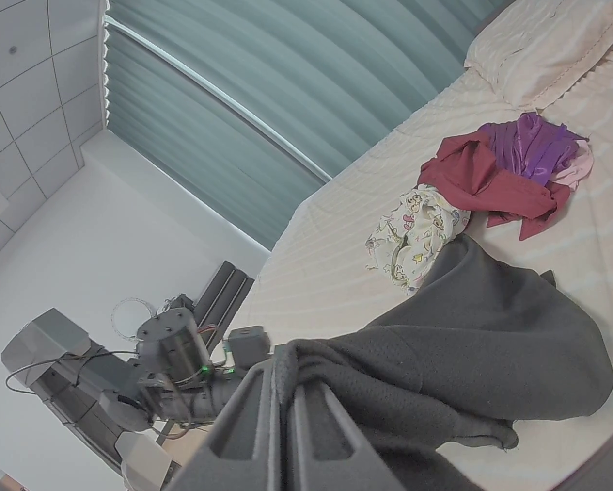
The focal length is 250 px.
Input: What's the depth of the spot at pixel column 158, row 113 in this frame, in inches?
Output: About 82.6 in
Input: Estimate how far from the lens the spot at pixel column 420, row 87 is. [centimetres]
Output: About 129.0 cm
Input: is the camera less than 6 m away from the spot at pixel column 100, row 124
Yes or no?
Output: Yes
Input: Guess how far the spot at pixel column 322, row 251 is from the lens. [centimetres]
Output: About 108.3 cm
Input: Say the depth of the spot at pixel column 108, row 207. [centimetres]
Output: About 260.6 cm
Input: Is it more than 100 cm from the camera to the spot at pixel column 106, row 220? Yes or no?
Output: Yes
